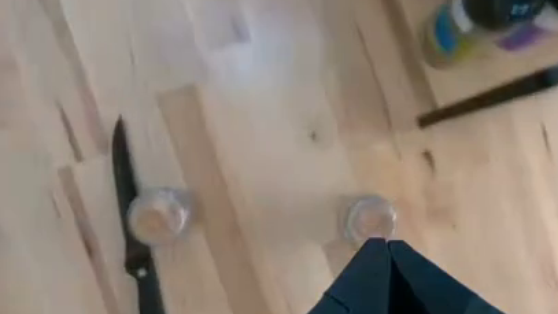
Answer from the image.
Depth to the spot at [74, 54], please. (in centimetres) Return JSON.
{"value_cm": 37}

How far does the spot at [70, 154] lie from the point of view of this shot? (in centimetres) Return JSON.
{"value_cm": 37}

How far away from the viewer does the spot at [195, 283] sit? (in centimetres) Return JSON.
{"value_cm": 36}

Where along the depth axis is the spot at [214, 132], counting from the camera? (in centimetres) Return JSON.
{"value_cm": 37}

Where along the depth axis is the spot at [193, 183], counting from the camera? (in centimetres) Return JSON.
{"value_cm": 37}

